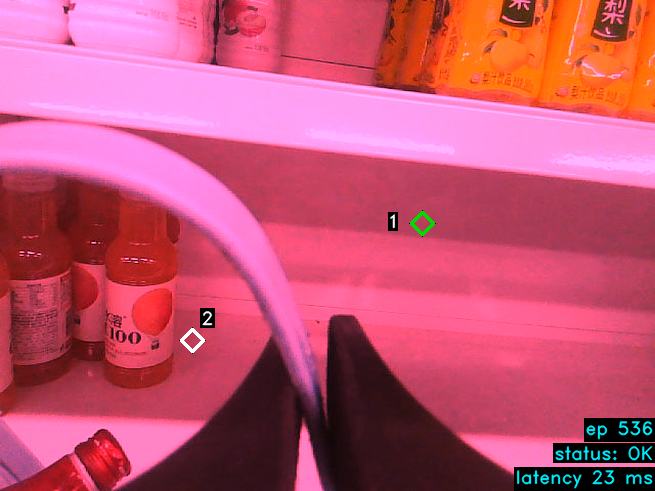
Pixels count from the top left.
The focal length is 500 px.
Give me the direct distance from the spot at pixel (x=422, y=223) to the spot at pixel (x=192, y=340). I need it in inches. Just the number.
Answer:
11.7
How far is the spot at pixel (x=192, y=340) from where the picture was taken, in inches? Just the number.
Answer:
21.6
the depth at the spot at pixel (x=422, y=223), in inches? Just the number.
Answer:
23.6
